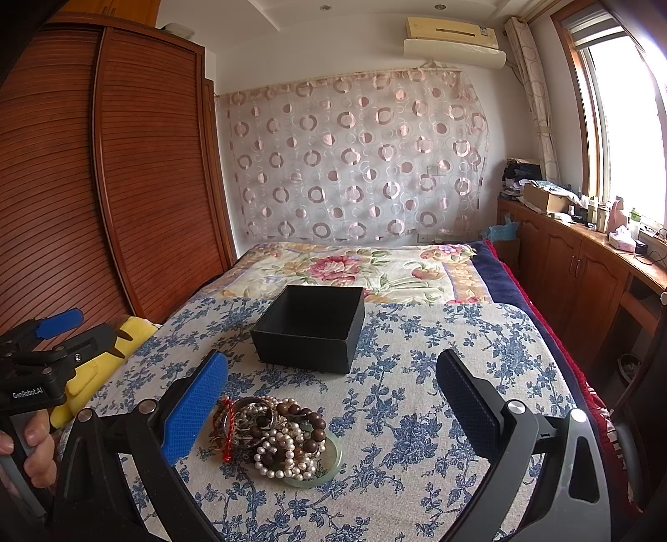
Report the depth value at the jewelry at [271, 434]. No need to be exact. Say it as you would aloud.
Two hundred fifteen millimetres
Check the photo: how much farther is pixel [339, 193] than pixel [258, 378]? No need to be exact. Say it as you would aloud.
One thousand seven hundred seventy-six millimetres
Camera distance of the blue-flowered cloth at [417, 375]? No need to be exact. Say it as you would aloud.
Two hundred eighty-seven millimetres
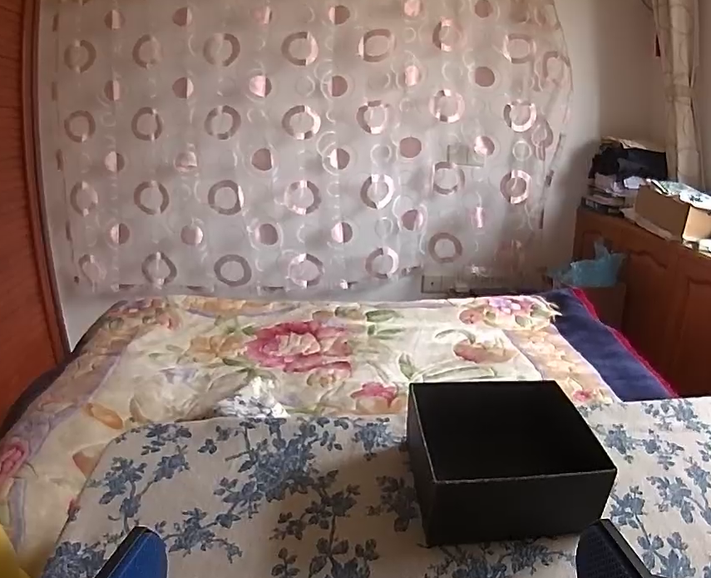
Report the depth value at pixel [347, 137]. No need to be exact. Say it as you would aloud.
Two thousand ninety-three millimetres
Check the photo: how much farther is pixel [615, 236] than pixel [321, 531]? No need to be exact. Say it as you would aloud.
One thousand six hundred sixty-eight millimetres
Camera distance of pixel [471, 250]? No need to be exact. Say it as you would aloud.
Two thousand two hundred seventy-four millimetres
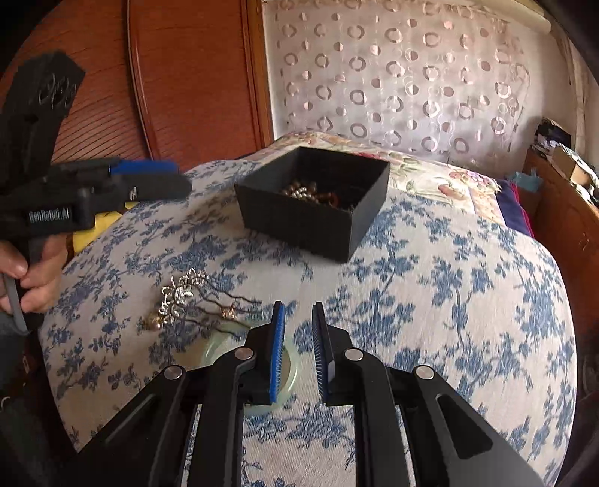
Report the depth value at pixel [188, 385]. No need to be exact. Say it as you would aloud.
Sixty-one millimetres
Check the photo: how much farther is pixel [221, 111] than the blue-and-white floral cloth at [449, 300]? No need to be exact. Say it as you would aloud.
Eight hundred thirteen millimetres
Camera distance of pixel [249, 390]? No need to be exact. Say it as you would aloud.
Sixty-three millimetres
